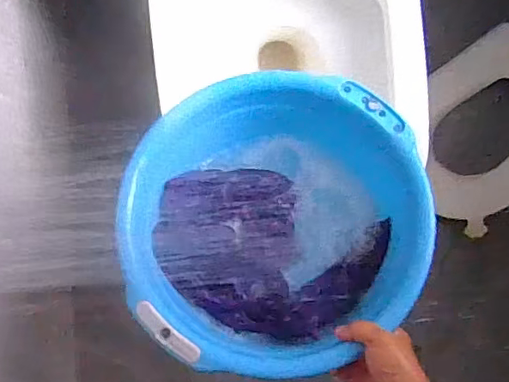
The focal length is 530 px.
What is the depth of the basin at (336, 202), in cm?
59.5
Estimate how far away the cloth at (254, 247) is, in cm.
65.0
